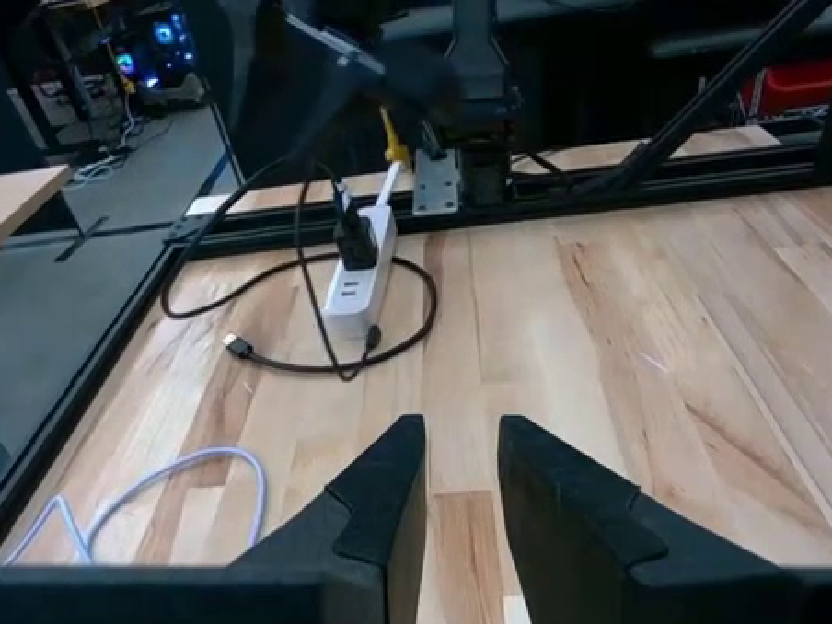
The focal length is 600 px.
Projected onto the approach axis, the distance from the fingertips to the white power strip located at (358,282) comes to 17.1 in.
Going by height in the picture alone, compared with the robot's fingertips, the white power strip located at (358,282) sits higher.
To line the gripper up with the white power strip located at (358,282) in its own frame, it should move 2.3 in left and 3.3 in down.
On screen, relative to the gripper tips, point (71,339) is higher.
